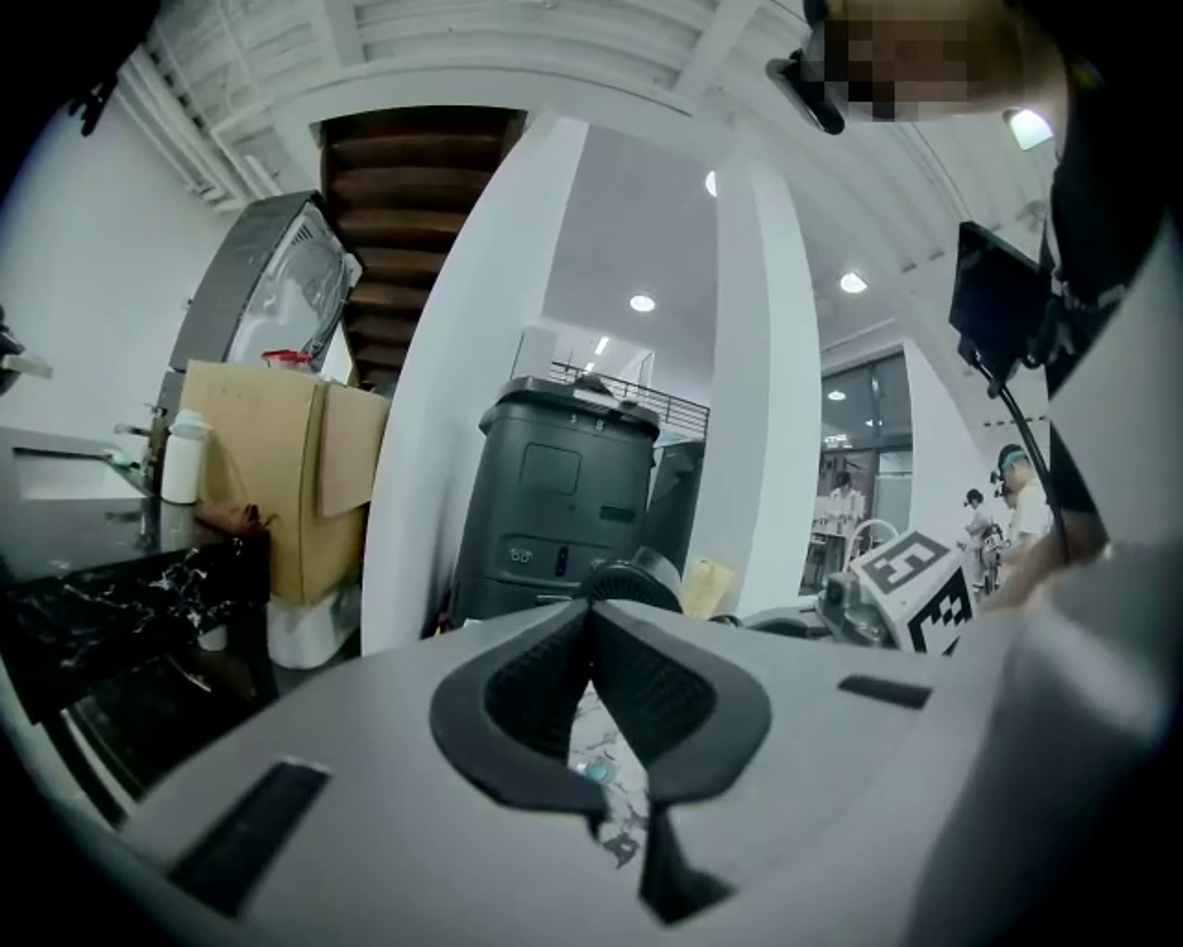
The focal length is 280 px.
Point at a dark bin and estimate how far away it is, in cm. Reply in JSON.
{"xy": [553, 498], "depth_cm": 75.5}
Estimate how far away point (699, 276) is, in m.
4.252
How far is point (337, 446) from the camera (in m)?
0.430
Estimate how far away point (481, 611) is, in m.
0.706
